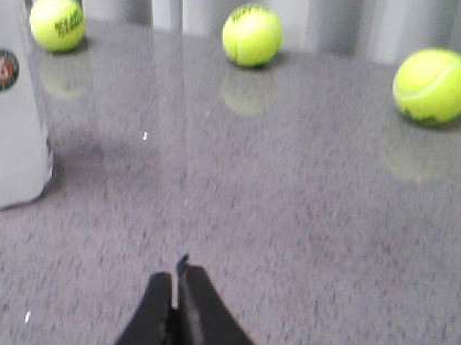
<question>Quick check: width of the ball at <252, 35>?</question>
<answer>I'd put it at 6.7 centimeters.</answer>
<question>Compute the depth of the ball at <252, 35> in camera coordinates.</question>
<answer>The ball at <252, 35> sits about 60.4 centimeters away.</answer>
